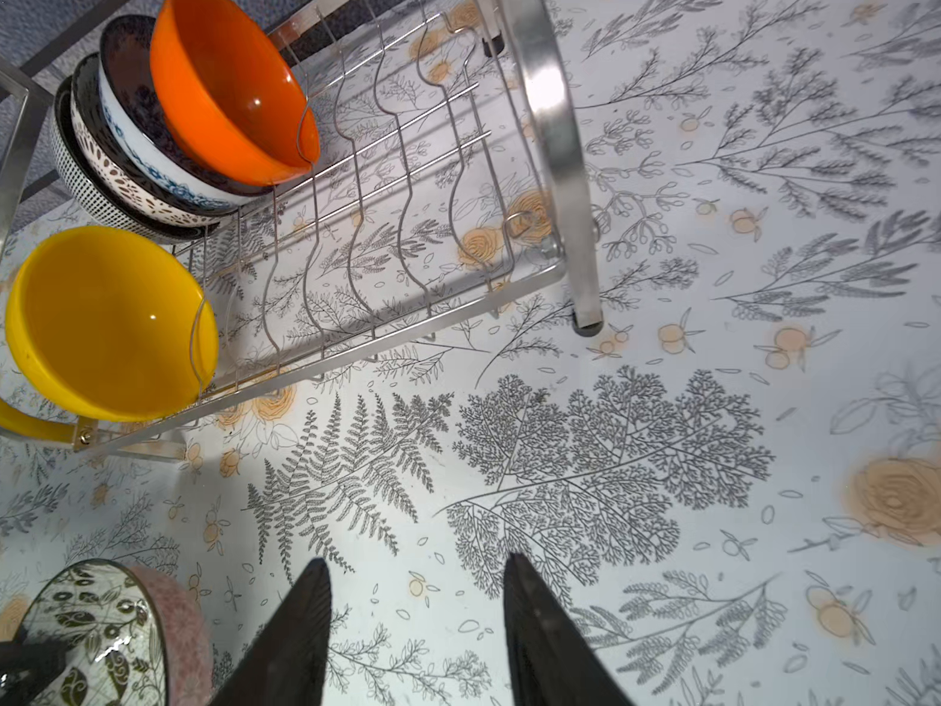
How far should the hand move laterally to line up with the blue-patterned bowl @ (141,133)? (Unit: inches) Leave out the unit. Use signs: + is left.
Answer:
+6.1
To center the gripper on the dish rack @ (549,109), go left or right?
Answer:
right
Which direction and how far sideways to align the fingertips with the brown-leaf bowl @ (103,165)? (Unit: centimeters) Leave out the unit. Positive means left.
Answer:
+18.8
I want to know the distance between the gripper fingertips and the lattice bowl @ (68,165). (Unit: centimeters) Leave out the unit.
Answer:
30.1
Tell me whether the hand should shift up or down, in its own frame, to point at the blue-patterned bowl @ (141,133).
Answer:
up
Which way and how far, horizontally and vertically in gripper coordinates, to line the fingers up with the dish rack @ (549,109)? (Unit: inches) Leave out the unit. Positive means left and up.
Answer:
-1.5, +3.7
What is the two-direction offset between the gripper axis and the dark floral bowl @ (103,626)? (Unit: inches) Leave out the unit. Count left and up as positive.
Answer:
+6.8, -5.6
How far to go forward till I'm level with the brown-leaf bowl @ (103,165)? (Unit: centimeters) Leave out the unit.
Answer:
19.8
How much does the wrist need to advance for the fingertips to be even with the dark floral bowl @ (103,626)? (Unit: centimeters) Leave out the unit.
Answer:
7.3
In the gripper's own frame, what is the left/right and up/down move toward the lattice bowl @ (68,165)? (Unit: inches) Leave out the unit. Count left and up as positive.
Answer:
+8.3, +2.8
